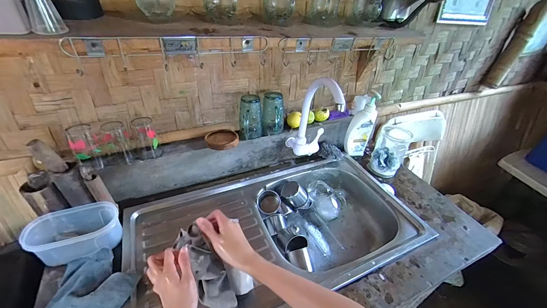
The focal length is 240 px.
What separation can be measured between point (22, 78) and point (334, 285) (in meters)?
0.822

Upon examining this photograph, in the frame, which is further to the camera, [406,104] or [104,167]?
[406,104]

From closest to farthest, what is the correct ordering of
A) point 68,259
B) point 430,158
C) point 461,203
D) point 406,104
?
point 68,259
point 406,104
point 430,158
point 461,203

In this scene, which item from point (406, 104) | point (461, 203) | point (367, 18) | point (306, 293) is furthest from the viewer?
point (461, 203)

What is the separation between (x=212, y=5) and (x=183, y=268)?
1.732 ft

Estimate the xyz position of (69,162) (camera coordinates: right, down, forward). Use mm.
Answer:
(-454, 19, 538)

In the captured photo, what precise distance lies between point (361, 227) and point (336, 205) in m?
0.111

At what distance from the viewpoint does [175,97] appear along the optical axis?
2.265ft

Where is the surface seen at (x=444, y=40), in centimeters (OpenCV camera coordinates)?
(76.8, -50.9, 108.3)

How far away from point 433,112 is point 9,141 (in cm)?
150.4

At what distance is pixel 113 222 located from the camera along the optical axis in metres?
0.559

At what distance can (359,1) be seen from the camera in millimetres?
705

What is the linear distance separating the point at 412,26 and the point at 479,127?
3.237 feet

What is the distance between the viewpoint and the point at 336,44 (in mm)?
600

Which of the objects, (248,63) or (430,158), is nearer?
(248,63)

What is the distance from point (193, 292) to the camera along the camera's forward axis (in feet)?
1.206

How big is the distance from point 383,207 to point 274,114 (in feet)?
1.464

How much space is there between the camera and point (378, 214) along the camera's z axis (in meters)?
0.767

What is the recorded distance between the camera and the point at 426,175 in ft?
4.091

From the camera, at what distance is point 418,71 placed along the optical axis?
1.083 meters

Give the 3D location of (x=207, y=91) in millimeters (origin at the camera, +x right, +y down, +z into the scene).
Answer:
(-197, -187, 717)

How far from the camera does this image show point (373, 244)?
73.0 centimetres
